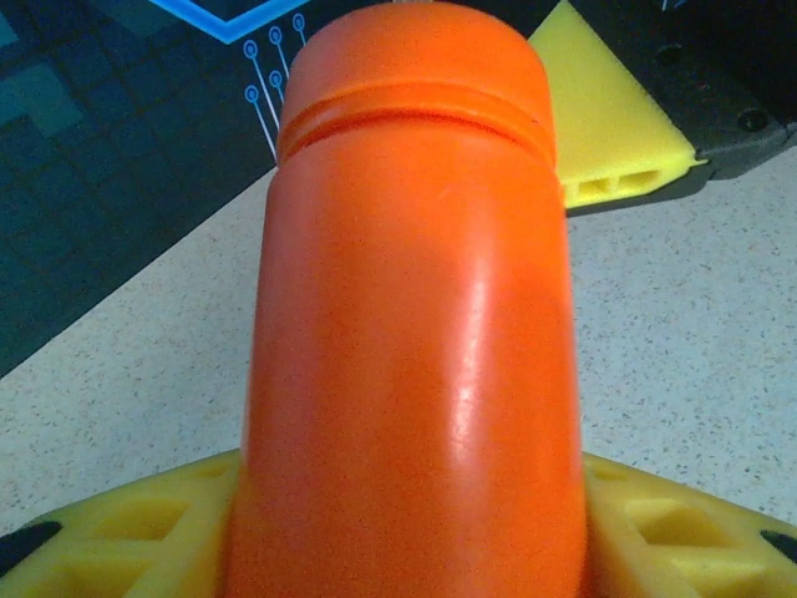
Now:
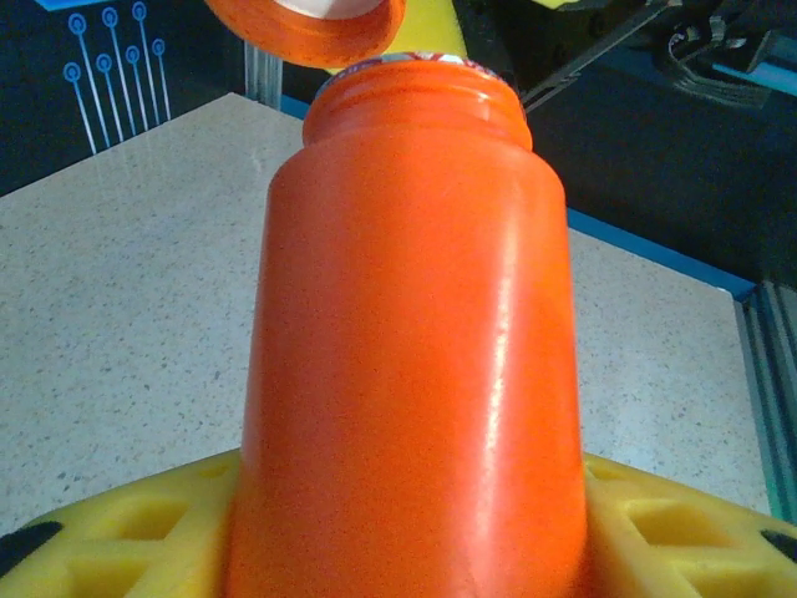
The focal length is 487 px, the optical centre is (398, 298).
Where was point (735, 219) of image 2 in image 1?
out of view
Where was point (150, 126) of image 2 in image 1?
hidden
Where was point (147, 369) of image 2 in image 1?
hidden
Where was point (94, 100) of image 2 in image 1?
[272, 115]
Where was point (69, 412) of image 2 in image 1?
hidden
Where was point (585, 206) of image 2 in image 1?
out of view
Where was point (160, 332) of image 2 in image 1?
hidden
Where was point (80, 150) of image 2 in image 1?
[266, 162]
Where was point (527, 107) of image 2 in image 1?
moved
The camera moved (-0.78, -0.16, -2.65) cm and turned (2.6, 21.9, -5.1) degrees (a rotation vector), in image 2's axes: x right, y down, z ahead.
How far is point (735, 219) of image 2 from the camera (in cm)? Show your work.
In image 1: out of view, so can't triangulate
Estimated depth ≈ 57.4 cm
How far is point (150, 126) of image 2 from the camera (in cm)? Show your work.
In image 1: hidden, so can't triangulate
Estimated depth ≈ 57.1 cm
